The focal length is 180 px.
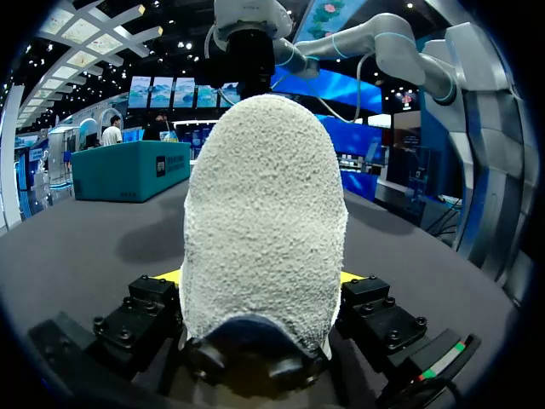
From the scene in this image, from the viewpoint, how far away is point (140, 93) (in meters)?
3.521

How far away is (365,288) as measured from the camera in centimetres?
6.6

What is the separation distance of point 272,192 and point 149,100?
5.777 meters

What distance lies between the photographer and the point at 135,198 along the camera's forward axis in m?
0.331

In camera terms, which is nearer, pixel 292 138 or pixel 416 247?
pixel 292 138

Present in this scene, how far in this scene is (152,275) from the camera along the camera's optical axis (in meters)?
0.139

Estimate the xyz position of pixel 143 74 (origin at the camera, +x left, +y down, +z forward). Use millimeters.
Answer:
(3598, -3782, 3268)

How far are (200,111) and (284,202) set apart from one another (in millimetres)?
5293

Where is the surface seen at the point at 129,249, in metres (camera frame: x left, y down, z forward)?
(0.169, 0.056, 0.171)

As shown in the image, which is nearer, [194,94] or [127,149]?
[127,149]

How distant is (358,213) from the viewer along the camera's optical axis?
0.363m

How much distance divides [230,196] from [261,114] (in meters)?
0.033

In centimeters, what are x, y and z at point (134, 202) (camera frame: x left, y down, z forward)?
(30.3, -0.4, 33.5)

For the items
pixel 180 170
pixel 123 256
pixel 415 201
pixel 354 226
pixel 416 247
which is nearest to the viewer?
pixel 123 256

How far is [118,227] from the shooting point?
0.218 metres

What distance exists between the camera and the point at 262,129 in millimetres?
62

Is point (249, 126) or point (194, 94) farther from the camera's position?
point (194, 94)

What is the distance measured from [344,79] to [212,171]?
11.444 ft

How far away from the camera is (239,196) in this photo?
0.061 m

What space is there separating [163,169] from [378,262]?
0.519m

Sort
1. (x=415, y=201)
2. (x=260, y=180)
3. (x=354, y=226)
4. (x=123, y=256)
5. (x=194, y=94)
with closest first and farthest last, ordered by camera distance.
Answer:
1. (x=260, y=180)
2. (x=123, y=256)
3. (x=354, y=226)
4. (x=415, y=201)
5. (x=194, y=94)

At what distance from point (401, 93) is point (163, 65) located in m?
6.221

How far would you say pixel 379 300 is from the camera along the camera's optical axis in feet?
0.201
